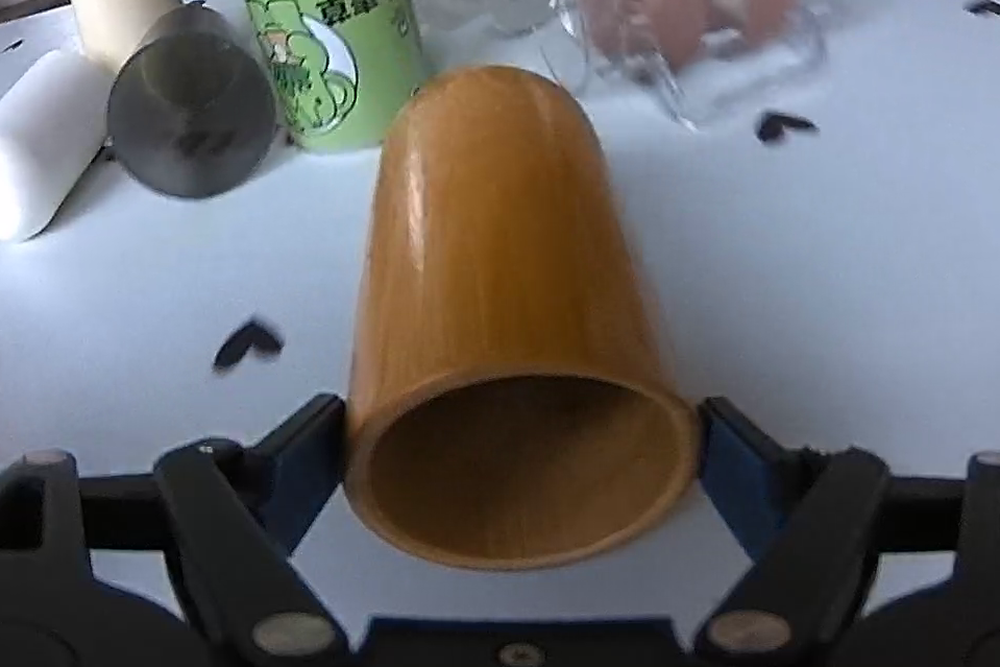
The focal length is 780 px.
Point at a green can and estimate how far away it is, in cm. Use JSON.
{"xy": [328, 1], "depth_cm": 28.1}
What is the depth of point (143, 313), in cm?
25.4
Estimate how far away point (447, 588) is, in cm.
14.7
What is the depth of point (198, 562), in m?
0.065
